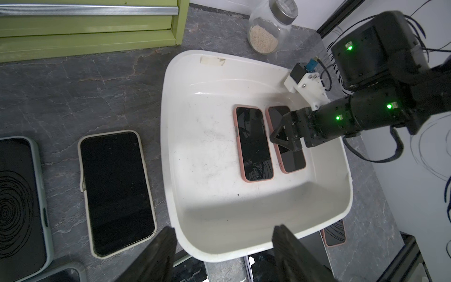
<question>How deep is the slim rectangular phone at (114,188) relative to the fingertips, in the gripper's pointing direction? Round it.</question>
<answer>10cm.</answer>
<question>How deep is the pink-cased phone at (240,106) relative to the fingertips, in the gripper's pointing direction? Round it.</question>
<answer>28cm.</answer>
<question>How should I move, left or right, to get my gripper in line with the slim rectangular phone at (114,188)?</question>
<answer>Left.</answer>
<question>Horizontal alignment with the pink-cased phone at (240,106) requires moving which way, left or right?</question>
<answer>Right.</answer>
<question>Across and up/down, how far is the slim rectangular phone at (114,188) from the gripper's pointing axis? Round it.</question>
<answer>Left: 15cm, then down: 6cm.</answer>
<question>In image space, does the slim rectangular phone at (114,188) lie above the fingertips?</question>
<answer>Yes.</answer>
